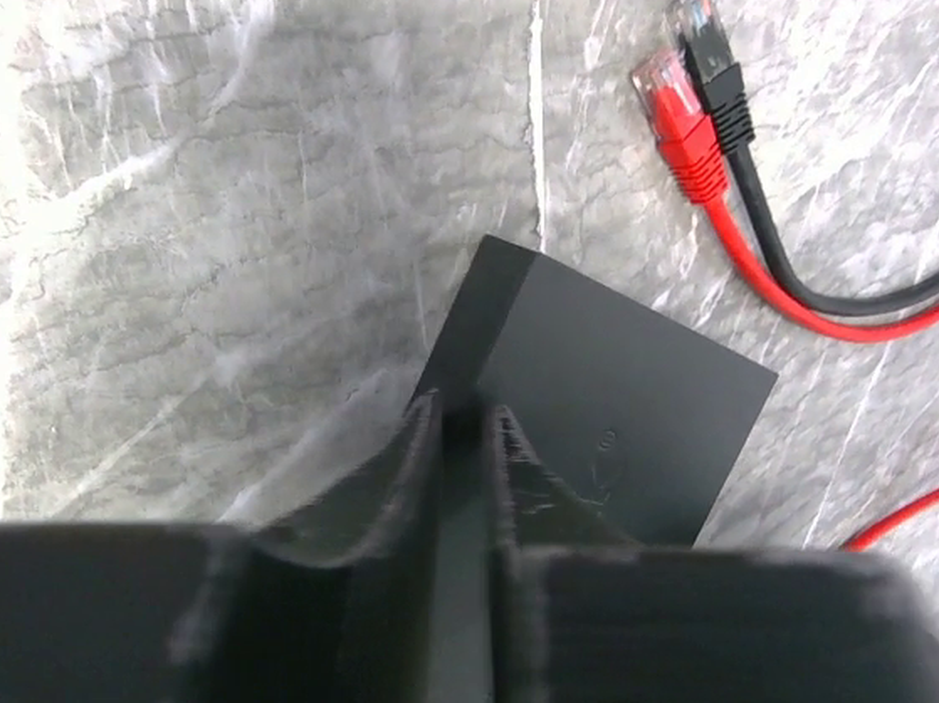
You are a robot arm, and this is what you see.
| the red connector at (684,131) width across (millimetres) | 15 |
